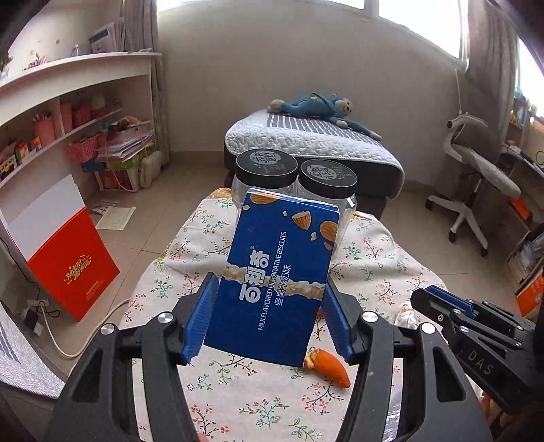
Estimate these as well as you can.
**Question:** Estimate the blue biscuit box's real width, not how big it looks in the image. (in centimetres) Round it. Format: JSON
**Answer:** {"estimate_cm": 5}

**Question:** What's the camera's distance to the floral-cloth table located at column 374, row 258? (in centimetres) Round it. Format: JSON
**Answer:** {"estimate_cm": 38}

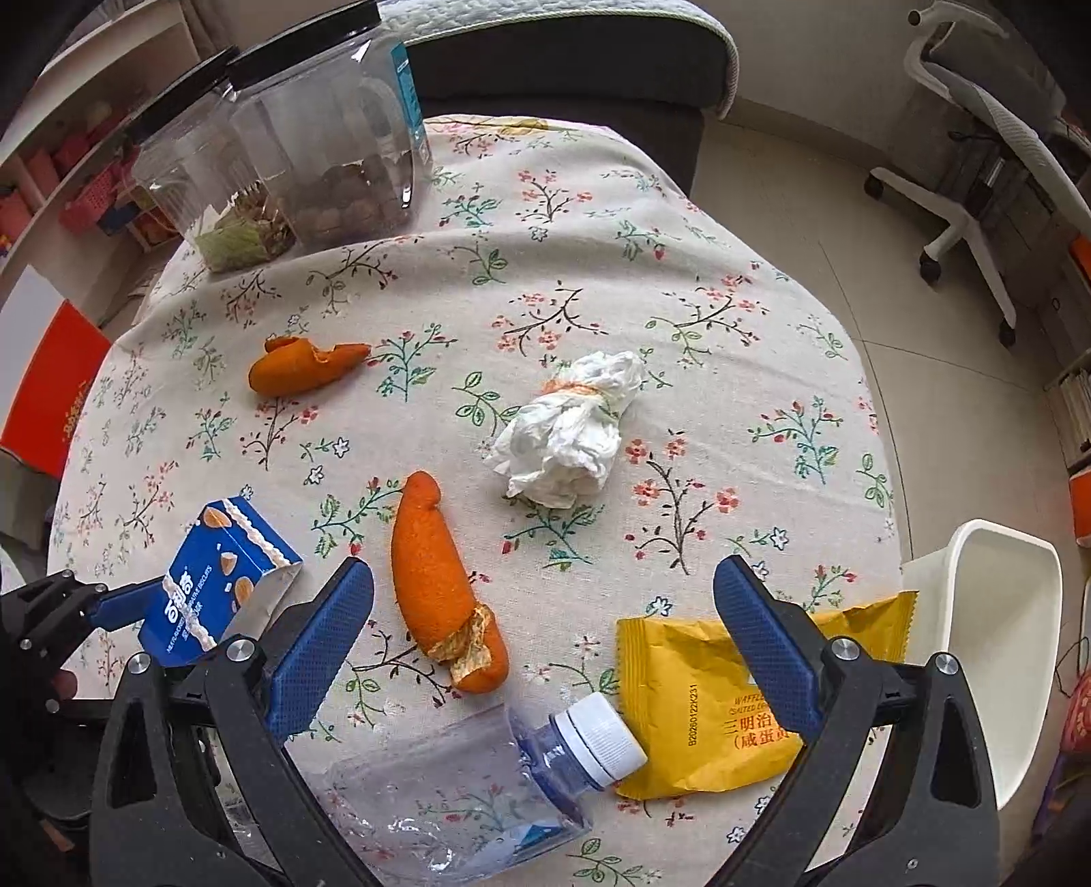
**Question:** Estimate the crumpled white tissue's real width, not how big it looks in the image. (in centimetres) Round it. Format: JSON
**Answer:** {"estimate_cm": 4}

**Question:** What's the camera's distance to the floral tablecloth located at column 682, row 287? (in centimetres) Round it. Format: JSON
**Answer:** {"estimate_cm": 21}

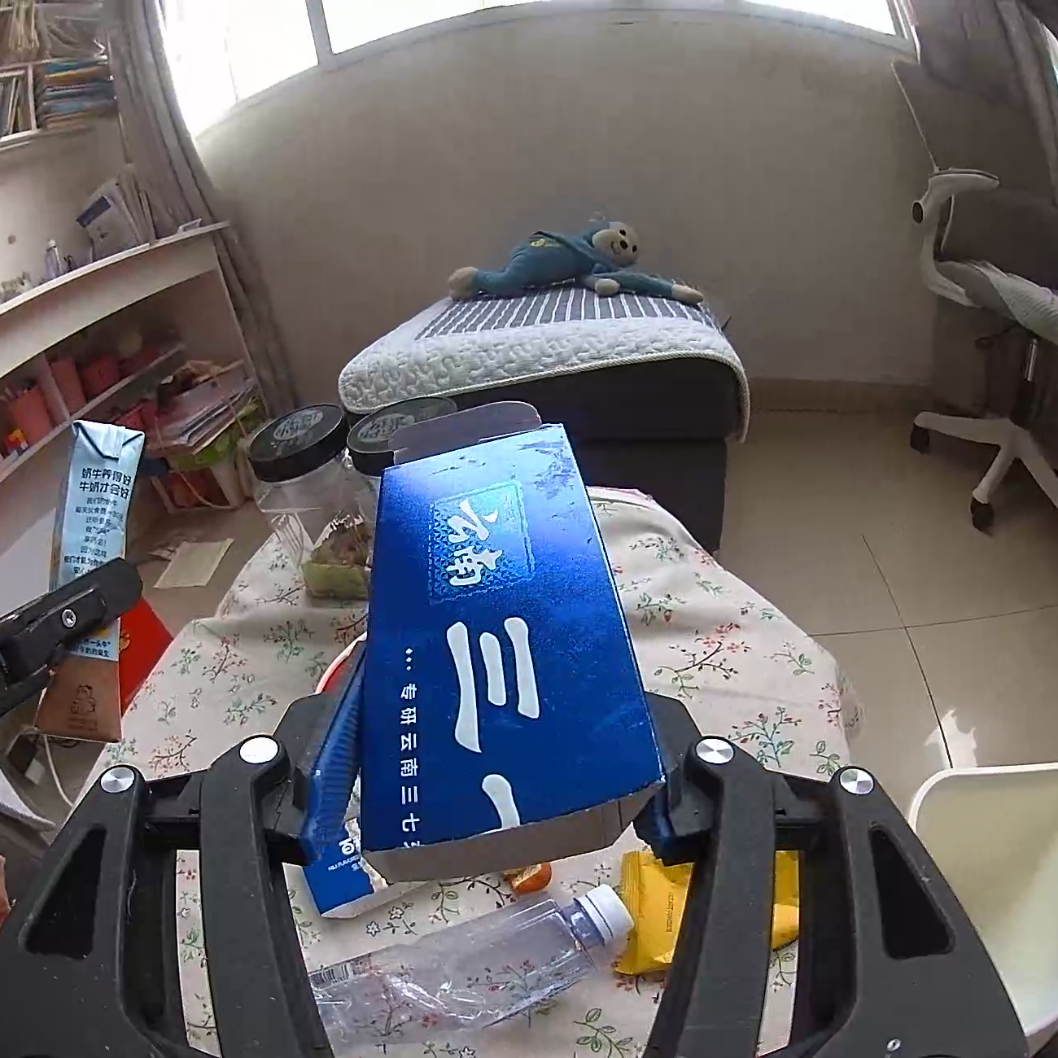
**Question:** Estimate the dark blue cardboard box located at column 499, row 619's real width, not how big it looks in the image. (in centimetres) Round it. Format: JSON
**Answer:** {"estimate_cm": 5}

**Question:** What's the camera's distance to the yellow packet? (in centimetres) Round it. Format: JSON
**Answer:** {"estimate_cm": 20}

